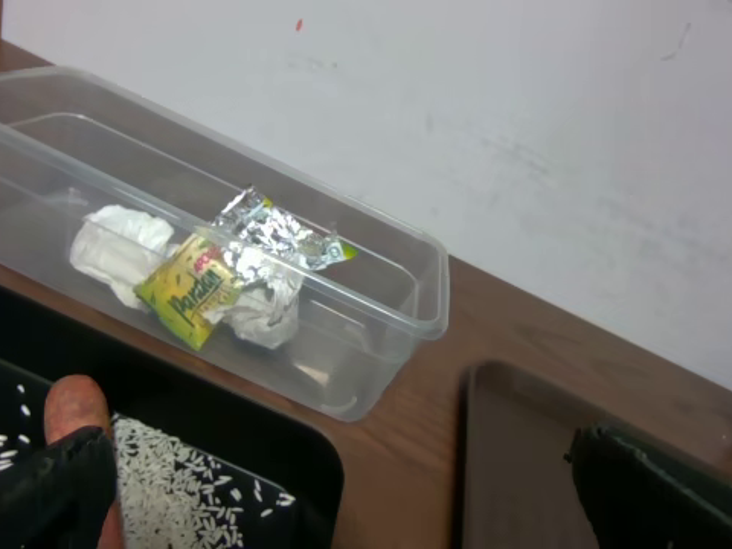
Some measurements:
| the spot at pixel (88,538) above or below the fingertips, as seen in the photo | below |
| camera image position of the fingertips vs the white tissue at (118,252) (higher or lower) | lower |
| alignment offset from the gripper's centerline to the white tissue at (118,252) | left: 5.1 inches / down: 1.7 inches |
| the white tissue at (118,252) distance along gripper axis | 7.6 inches |
